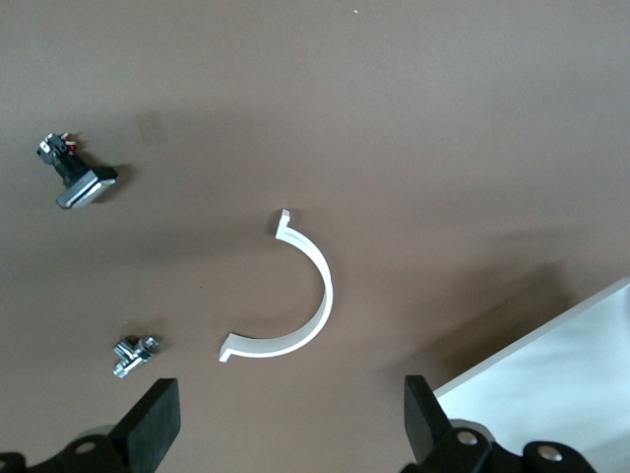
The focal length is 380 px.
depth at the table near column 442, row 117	0.37 metres
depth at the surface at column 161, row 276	0.42 metres
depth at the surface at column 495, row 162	0.39 metres
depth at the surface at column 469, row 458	0.10 metres
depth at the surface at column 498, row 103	0.37 metres
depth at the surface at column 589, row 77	0.37 metres
